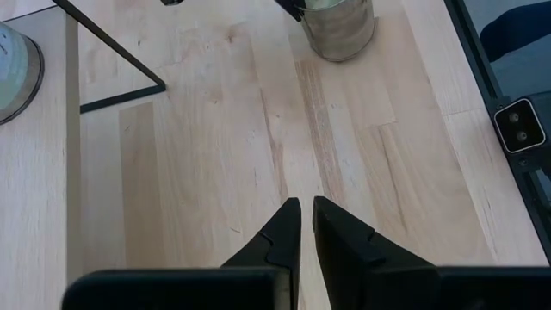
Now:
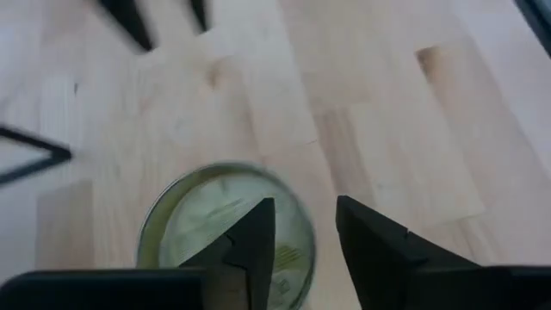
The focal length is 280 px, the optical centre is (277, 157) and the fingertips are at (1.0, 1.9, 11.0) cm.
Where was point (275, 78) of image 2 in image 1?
[272, 38]
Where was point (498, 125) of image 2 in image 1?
[412, 70]
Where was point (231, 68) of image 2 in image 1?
[242, 30]
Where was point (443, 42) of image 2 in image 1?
[385, 14]
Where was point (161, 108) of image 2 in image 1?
[196, 57]
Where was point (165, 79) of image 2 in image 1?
[199, 37]
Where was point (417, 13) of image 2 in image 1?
out of view
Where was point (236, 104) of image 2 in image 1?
[245, 55]
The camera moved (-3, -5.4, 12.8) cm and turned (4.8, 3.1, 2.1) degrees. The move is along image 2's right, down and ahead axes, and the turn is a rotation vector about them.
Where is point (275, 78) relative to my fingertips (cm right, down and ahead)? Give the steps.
Same point in image 1: (272, 38)
Lens distortion: small
With the camera's turn undone = (272, 38) rotated by (-4.8, -3.1, -2.1) degrees = (253, 65)
Parallax in x = 253 - 275 = -22 px
Pixels from centre = 253 - 277 = -24 px
Depth = (focal length * move right - pixels from centre * move ahead) / parallax = (280 * (-3) - (-24) * 12.8) / (-22) = (-840 - (-307.2)) / (-22) = -532.8 / (-22) = 24.2 cm
Right of the camera = (x - centre x) * depth / focal length = (275 - 277) * 24.2 / 280 = -0.2 cm
Down from the camera = (y - centre y) * depth / focal length = (78 - 157) * 24.2 / 280 = -6.8 cm
From the fingertips = (right, down, depth) - fingertips = (-0.2, -6.8, 24.2) - (1.0, 1.9, 11.0) = (-1.2, -8.7, 13.2) cm
Between the fingers? no
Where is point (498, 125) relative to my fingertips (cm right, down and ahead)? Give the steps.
Same point in image 1: (412, 70)
Lens distortion: small
With the camera's turn undone = (412, 70) rotated by (-4.8, -3.1, -2.1) degrees = (388, 92)
Parallax in x = 388 - 498 = -110 px
Pixels from centre = 388 - 277 = 111 px
Depth = (focal length * move right - pixels from centre * move ahead) / parallax = (280 * (-3) - 111 * 12.8) / (-110) = (-840 - 1420.8) / (-110) = -2260.8 / (-110) = 20.6 cm
Right of the camera ~ 16.6 cm
Down from the camera ~ -2.4 cm
From the fingertips = (right, down, depth) - fingertips = (16.6, -2.4, 20.6) - (1.0, 1.9, 11.0) = (15.6, -4.3, 9.6) cm
Between the fingers? no
